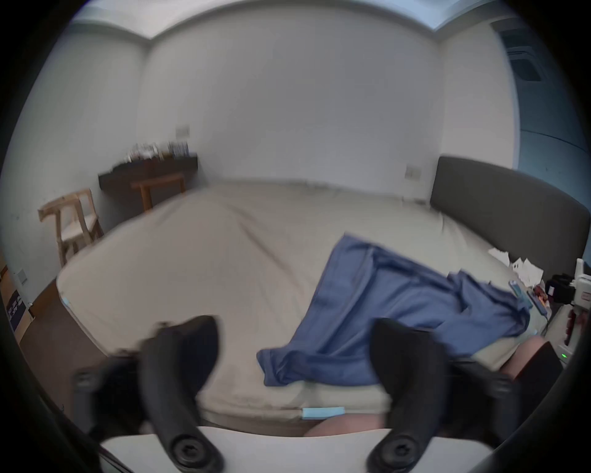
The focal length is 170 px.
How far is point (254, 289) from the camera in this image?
372 millimetres

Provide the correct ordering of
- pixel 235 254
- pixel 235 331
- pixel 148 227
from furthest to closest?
pixel 148 227 → pixel 235 254 → pixel 235 331

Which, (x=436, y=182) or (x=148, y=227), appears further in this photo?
(x=436, y=182)

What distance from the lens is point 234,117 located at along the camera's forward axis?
4.044ft

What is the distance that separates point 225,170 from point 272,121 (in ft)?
1.98

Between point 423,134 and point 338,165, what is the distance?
0.92 m

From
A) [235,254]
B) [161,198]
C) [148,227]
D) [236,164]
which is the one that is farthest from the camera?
[236,164]

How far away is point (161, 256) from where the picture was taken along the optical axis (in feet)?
1.44

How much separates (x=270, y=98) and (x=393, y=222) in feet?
4.44

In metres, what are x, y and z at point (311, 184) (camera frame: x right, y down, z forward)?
(0.139, -0.455, 1.452)

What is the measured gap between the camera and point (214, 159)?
1.40 metres

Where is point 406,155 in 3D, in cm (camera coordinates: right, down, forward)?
(100.2, -74.3, 127.0)

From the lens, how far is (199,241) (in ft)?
1.78

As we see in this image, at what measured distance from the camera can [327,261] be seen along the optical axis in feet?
1.61

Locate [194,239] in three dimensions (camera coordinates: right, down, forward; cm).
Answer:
(-35.9, 0.7, 55.4)

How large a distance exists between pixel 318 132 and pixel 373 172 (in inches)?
22.78

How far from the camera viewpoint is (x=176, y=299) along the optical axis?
30.7 centimetres

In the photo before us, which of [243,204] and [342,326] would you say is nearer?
[342,326]

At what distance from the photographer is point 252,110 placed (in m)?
1.21

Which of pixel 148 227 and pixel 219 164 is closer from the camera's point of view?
pixel 148 227

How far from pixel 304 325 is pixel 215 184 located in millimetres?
1580

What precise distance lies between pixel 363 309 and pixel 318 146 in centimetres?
134.0

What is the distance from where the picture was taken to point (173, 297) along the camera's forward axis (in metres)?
0.31
